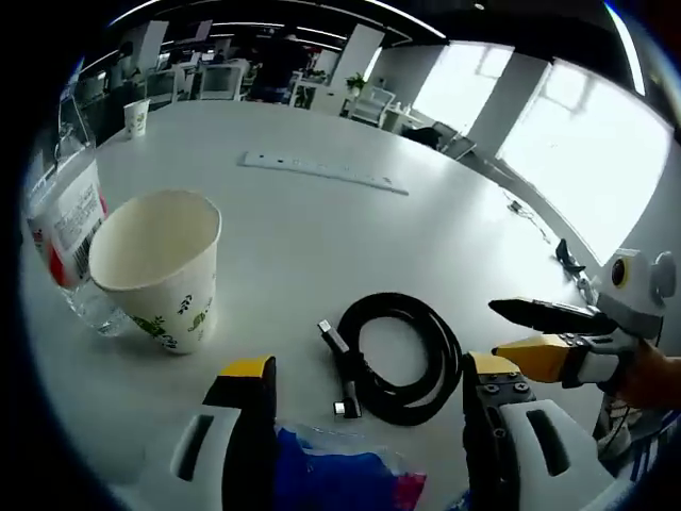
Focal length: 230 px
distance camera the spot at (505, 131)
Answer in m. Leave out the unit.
1.91
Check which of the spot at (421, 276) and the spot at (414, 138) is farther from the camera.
spot at (414, 138)
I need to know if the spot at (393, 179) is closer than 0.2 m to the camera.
No
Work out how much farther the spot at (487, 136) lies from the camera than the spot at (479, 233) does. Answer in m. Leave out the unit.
1.76
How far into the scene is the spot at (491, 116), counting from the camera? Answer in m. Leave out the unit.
2.07
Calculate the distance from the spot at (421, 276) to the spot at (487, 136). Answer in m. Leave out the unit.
2.92
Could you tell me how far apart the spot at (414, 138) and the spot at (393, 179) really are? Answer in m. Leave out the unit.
2.20
